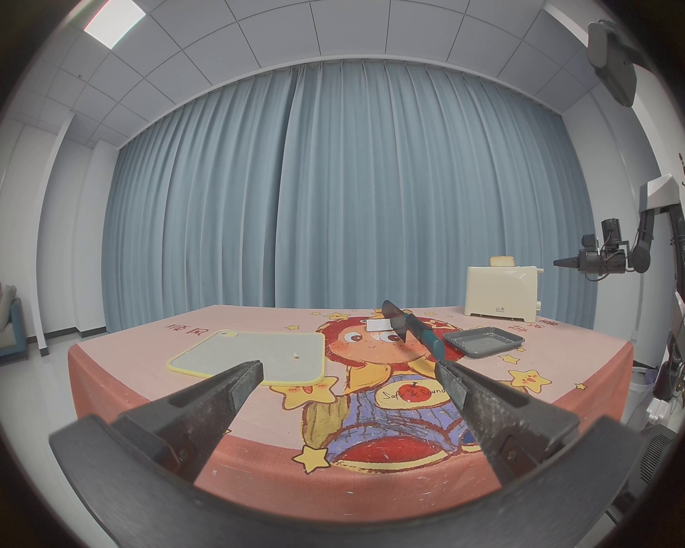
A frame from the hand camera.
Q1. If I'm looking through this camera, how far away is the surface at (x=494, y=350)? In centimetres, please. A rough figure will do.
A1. 26 centimeters

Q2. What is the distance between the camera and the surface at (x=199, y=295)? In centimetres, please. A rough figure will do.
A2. 126 centimeters

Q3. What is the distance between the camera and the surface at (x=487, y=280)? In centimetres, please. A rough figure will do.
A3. 47 centimeters

